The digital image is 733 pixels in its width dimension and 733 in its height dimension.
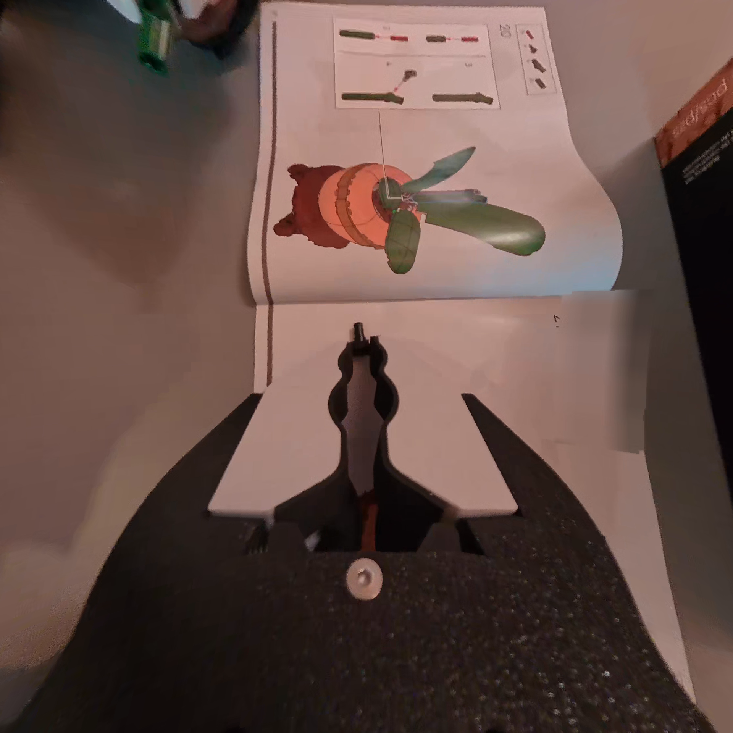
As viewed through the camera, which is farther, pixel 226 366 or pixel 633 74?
pixel 633 74

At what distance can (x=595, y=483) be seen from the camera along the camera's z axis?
0.452 feet

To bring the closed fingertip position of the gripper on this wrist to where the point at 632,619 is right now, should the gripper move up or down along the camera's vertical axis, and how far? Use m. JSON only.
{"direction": "down", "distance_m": 0.050}

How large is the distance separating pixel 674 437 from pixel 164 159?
0.957ft

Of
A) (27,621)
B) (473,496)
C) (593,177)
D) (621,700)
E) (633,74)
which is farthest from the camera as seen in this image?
(633,74)

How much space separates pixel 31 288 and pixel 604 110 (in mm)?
325

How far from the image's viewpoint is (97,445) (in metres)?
0.13

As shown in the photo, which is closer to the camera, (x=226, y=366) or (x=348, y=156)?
(x=226, y=366)

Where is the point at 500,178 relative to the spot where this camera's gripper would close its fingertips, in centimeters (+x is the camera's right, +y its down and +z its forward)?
(7.2, -9.0, 2.0)

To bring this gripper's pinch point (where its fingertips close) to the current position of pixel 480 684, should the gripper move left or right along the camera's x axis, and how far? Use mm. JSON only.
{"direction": "right", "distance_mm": 16}

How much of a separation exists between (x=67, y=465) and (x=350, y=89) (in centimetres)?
24.0

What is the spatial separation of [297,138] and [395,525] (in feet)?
0.67

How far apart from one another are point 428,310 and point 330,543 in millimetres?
114

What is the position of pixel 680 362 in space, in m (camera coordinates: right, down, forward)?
(0.154, -0.002, 0.151)

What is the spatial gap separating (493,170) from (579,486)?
164mm

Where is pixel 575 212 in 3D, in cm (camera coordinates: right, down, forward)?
(10.2, -7.6, 15.1)

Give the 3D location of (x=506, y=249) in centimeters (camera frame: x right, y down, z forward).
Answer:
(6.6, -5.5, 14.6)

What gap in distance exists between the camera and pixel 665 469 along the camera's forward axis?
0.460 ft

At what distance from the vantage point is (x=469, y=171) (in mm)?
165

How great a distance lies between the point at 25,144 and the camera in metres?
0.16

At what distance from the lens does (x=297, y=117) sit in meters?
0.17

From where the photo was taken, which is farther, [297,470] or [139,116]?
[139,116]

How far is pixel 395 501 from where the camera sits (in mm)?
71

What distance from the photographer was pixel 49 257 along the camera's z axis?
15.2cm

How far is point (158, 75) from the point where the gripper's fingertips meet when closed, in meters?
0.20

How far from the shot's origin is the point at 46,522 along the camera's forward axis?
127mm

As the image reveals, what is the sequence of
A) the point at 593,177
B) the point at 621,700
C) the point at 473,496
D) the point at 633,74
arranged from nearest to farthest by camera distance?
the point at 621,700
the point at 473,496
the point at 593,177
the point at 633,74
